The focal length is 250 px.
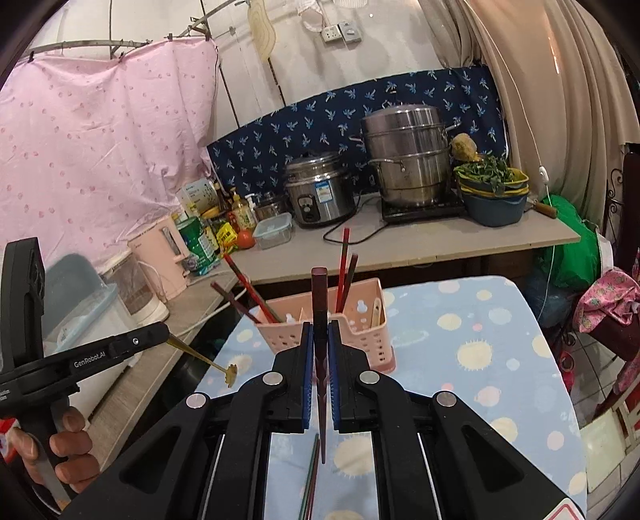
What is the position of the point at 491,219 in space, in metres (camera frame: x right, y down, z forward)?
(0.485, -0.143, 0.581)

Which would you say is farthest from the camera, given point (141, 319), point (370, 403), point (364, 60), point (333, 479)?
point (364, 60)

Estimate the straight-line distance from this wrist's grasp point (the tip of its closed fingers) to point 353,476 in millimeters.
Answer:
255

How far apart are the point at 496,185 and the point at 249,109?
1191 millimetres

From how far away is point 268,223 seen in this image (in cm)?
95.4

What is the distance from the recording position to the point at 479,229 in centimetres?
60.7

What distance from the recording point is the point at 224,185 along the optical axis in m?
1.237

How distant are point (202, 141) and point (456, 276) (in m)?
1.308

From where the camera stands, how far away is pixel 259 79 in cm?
97.0

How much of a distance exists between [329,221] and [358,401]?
2.851 feet

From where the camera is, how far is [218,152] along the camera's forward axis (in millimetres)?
1132

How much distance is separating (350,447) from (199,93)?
1469 mm

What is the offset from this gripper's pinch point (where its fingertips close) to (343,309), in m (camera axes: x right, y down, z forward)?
(0.032, 0.025, 0.244)

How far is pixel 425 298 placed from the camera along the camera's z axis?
0.490 metres

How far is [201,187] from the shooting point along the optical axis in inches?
44.13

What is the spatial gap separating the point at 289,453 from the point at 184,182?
3.953 ft

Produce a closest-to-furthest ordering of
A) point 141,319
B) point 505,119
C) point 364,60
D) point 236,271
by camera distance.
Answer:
point 236,271 < point 141,319 < point 505,119 < point 364,60

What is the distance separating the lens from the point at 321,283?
10.7 cm

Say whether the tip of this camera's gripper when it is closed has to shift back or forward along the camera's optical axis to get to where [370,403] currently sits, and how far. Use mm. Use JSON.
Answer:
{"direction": "back", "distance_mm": 61}

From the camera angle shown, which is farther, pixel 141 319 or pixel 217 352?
pixel 217 352

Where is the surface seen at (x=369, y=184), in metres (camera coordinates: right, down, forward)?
(0.229, -0.403, 1.119)

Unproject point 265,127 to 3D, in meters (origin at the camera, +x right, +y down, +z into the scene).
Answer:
(-0.268, -0.670, 1.017)

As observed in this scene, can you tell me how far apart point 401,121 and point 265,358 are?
27.73 inches

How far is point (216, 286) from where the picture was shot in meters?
0.291

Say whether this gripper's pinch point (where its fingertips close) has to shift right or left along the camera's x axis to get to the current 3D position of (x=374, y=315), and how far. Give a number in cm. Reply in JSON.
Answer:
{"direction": "right", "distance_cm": 8.0}

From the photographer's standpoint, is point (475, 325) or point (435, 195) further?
point (435, 195)

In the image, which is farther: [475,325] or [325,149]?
[325,149]
